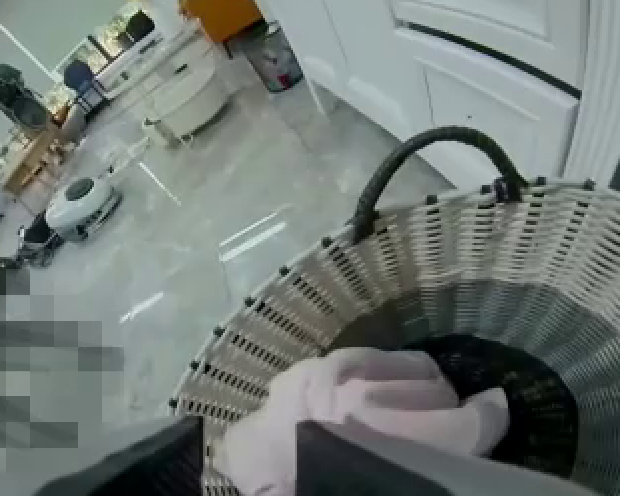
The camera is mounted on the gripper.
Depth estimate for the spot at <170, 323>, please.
84.7 centimeters.

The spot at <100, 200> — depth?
141.0 centimeters.

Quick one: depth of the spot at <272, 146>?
117.1 centimeters.

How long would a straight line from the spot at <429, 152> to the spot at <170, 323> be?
82.9 centimeters.

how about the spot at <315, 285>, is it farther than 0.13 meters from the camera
Yep.

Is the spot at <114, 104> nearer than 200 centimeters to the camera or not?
Nope.

